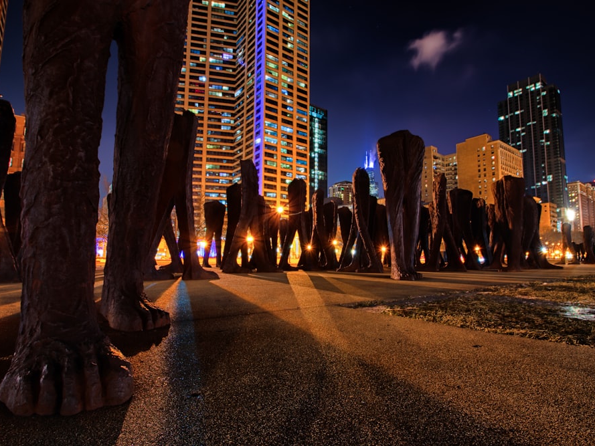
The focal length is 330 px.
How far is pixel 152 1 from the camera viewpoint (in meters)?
2.49

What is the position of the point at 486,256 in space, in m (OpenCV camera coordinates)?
(9.50, 1.69, 16.61)

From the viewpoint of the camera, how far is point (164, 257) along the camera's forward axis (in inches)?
1692

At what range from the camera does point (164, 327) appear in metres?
2.95

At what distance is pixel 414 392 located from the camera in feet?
4.95

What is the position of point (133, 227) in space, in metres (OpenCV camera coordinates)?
(-1.43, 0.04, 2.95)

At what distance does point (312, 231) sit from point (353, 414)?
14289 millimetres

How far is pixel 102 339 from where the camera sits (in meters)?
1.66

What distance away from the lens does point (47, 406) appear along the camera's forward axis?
1331 millimetres

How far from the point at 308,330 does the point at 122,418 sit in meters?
1.68

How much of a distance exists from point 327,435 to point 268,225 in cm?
1338

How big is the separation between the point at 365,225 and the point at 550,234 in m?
64.7

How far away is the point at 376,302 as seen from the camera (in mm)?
4518

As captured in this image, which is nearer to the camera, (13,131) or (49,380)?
(49,380)

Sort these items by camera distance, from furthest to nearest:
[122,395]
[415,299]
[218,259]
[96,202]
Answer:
[218,259] → [415,299] → [96,202] → [122,395]

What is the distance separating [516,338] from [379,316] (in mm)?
1243

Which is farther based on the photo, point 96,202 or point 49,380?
point 96,202

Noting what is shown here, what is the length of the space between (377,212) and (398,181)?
5530mm

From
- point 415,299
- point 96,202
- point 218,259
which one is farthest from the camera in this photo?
point 218,259

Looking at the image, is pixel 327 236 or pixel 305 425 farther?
pixel 327 236

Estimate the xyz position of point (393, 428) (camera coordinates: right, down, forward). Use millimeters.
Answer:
(341, 734, 1182)

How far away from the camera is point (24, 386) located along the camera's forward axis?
136cm

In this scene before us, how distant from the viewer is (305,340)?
2468mm
